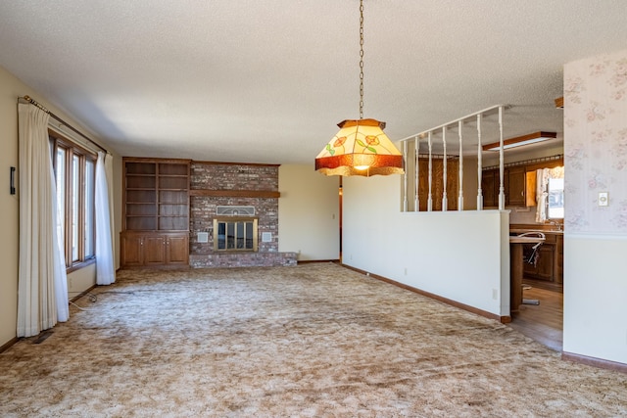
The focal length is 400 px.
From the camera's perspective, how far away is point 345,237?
923 centimetres

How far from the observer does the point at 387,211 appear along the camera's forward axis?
23.7 ft

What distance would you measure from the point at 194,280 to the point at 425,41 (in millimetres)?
5820

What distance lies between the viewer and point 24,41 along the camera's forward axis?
2.90 m

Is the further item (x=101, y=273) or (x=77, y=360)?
(x=101, y=273)

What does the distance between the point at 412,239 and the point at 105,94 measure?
15.4 feet

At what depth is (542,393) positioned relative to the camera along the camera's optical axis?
2656 mm

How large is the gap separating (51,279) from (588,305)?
5.00 m

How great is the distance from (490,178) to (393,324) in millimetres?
5699

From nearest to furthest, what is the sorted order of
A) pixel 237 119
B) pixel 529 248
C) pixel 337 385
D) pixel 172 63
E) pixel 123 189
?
pixel 337 385 → pixel 172 63 → pixel 237 119 → pixel 529 248 → pixel 123 189

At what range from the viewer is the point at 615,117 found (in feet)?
10.2

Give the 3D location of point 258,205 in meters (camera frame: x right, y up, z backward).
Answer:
(-1.35, 0.10, -9.82)

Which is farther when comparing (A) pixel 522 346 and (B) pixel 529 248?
(B) pixel 529 248

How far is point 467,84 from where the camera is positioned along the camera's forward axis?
3.92m

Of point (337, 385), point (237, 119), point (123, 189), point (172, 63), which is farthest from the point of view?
point (123, 189)

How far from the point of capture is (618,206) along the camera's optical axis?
3104 millimetres

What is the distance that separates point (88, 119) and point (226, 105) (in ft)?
6.90

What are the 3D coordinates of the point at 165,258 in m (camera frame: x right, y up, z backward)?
(-3.28, -1.10, -8.89)

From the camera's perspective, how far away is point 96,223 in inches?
252

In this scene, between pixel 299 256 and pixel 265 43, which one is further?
pixel 299 256

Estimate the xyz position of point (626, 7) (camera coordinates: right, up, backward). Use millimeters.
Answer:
(1881, 1213, -2418)

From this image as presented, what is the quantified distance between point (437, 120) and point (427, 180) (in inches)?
74.6

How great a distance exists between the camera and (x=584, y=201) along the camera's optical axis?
3.28m
